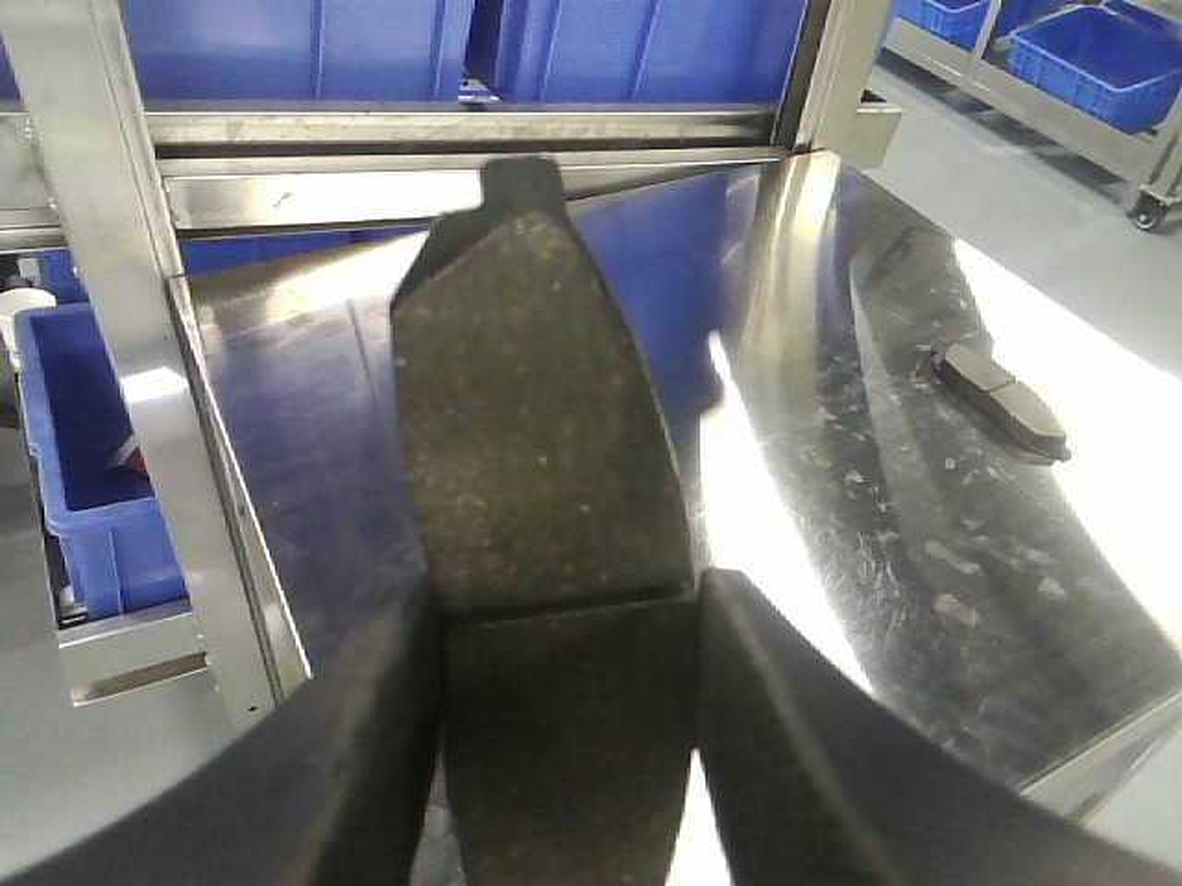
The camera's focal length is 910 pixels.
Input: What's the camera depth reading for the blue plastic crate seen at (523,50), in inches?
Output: roughly 30.8 in
